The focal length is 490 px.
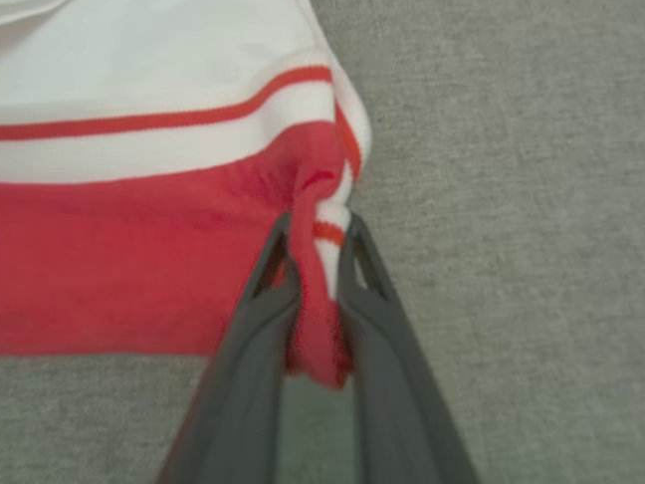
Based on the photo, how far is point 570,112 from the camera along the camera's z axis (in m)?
0.127

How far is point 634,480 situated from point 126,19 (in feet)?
0.546

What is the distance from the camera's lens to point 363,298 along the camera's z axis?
0.261ft

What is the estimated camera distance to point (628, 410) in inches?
4.28

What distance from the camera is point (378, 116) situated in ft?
0.412

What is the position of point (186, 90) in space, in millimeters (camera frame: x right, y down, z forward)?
(-35, -39, 123)

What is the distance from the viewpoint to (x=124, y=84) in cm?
12.4

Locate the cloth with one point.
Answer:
(319,315)

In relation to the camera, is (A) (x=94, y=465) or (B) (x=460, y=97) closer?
(A) (x=94, y=465)

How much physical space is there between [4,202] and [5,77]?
0.036 meters

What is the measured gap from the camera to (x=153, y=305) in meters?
0.112

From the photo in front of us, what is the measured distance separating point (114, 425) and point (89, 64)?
0.297ft

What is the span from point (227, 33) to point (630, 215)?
113 mm

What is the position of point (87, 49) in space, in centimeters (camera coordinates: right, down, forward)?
(-6.4, -5.2, 12.7)

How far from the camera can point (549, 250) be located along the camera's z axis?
0.117 metres

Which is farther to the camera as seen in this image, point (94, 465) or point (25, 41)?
point (25, 41)

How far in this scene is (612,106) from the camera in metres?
0.127
